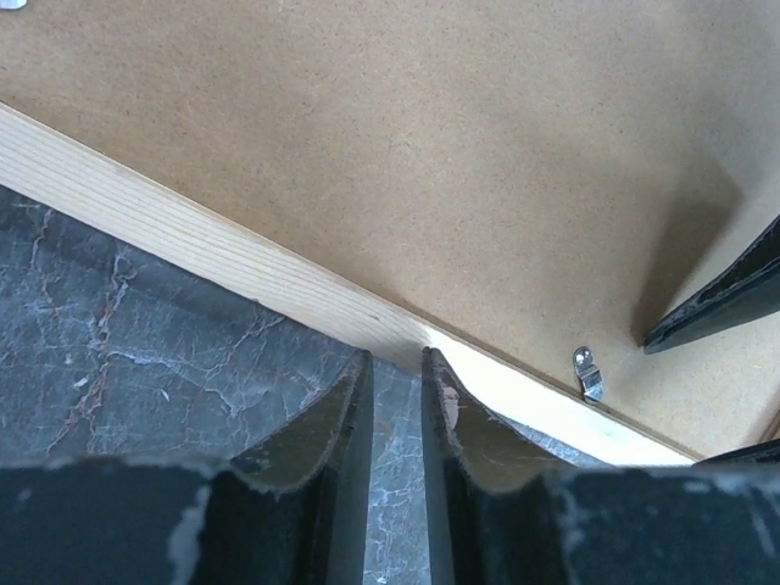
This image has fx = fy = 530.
**Should the hand be moved left or right to match up with the small metal clip at column 585, row 368?**
right

**So if I just push forward from here, do I pass within 3 centimetres of the hardboard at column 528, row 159?**
no

**How far forward along the approach axis does the small metal clip at column 585, row 368 sit relative to the gripper's fingertips?**
1.4 centimetres

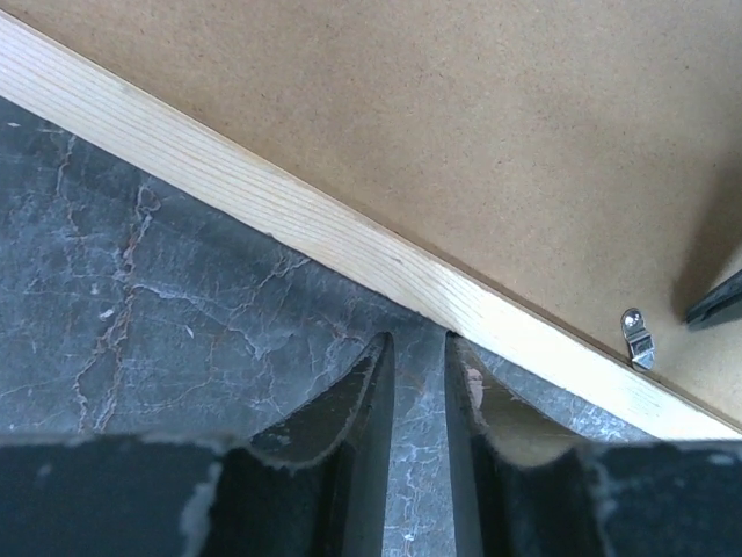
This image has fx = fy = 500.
**Should the hand be moved left or right to match up with the hardboard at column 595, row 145?**
right

**So if I just push forward from here, do I pass within 3.6 centimetres of the small metal clip?**
no

**How far forward along the approach axis does the hardboard sit relative to the gripper's fingertips?**
3.9 centimetres

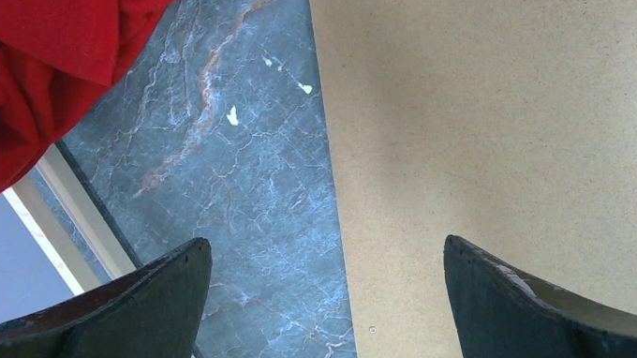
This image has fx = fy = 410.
**Should the hand be moved left or right to match up with the hardboard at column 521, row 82?**
right

**How far forward along the approach axis does the hardboard sit relative to the gripper's fingertips?**
7.3 centimetres

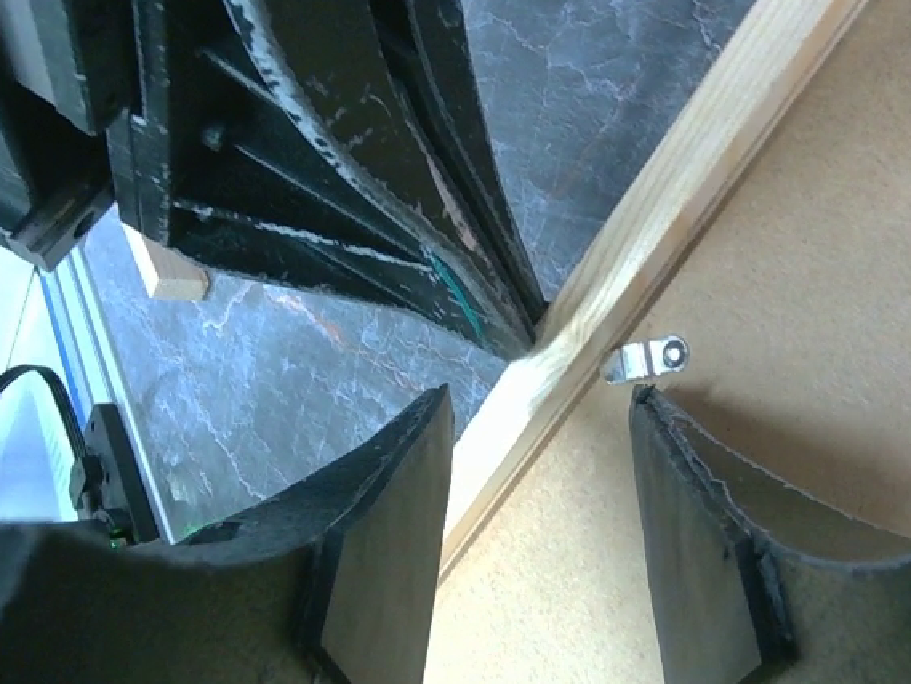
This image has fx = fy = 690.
**Should the hand be moved left or right to match up with the small metal clip?**
right

**How far forward along the approach axis does the small metal clip sit relative to the gripper's fingertips?**
1.0 centimetres

